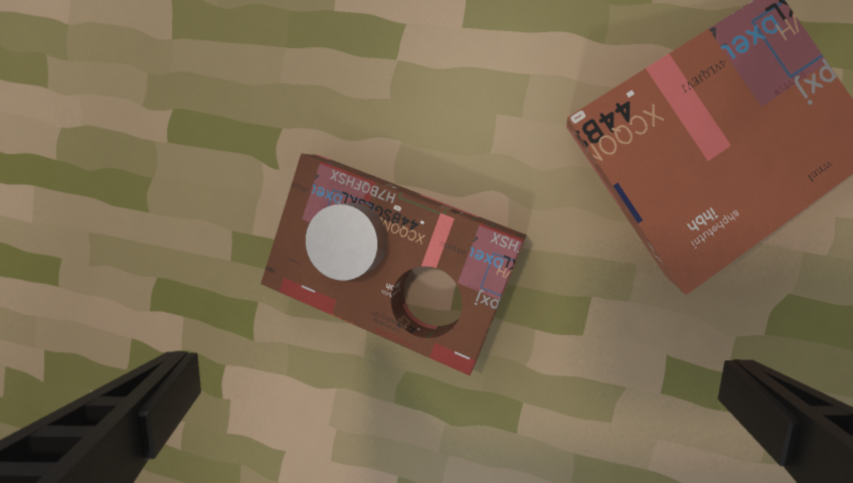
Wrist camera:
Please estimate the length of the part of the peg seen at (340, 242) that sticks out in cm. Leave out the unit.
1.1
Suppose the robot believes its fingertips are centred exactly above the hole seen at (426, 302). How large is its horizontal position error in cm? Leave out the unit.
2.6
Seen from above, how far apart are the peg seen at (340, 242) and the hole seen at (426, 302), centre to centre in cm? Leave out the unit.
3.5
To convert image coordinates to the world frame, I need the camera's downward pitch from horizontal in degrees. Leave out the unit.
75
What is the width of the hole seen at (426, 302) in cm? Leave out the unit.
2.6
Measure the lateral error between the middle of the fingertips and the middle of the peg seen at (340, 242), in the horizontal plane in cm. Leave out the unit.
5.7
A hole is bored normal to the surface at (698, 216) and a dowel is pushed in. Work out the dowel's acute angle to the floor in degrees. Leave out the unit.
66
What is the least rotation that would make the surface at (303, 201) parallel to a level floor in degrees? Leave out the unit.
0
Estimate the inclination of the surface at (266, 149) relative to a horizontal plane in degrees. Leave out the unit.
0
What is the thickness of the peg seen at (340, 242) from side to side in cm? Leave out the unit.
2.6
